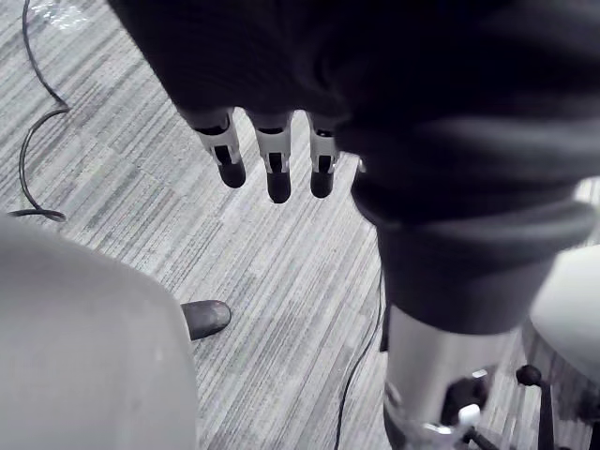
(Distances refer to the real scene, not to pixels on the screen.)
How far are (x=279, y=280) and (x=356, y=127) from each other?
22.59 inches

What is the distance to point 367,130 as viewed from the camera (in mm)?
69

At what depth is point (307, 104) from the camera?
0.084 metres

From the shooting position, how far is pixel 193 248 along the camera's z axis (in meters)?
0.563

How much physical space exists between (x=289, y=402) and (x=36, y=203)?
0.597 m

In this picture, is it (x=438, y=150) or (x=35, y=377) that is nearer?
(x=438, y=150)

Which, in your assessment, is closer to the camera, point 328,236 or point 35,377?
point 35,377

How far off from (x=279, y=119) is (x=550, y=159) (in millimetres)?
108

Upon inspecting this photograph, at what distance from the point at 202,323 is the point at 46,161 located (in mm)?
382

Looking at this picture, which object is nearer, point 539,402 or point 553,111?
point 553,111

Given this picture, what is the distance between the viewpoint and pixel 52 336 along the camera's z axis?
0.143 meters

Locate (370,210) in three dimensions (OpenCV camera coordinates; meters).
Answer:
(0.018, -0.007, 0.083)

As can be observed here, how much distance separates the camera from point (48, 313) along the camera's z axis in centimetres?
14.5

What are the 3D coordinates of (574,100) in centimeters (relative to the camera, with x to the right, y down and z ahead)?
(6.1, -3.1, 6.5)

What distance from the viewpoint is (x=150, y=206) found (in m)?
0.539

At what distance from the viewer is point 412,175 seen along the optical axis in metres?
0.069

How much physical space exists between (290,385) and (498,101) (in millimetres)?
660

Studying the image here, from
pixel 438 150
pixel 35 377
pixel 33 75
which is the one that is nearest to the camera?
pixel 438 150

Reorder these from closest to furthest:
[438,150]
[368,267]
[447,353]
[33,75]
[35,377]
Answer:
[438,150], [447,353], [35,377], [33,75], [368,267]

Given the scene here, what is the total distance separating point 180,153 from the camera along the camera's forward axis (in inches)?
22.23

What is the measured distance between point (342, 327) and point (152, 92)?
638mm

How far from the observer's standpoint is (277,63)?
2.79 inches

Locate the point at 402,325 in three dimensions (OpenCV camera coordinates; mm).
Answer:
(33, 31, 99)
